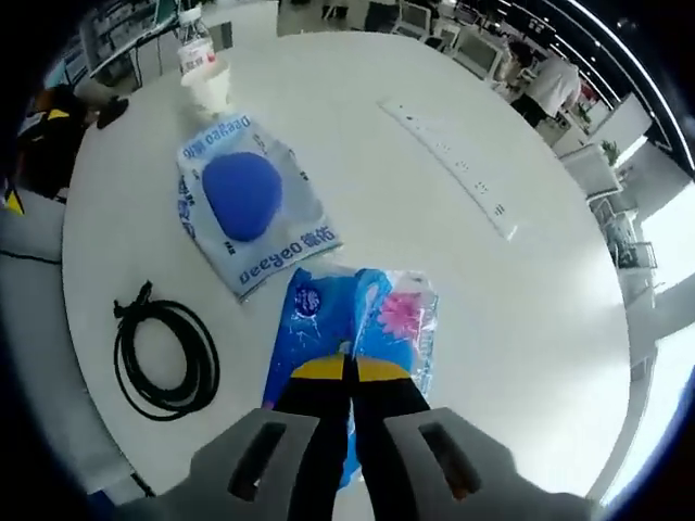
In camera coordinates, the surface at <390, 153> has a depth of 27.0cm.
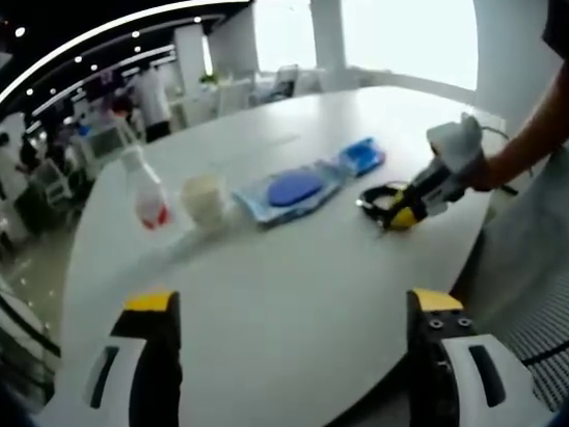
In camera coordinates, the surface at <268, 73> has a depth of 345.8cm.
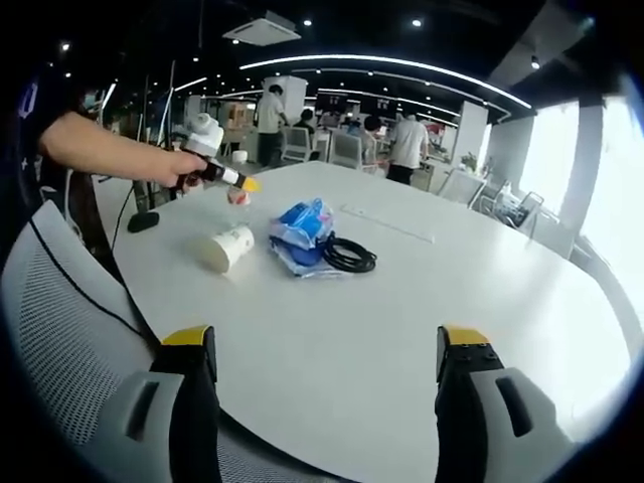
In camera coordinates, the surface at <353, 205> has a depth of 68.3cm.
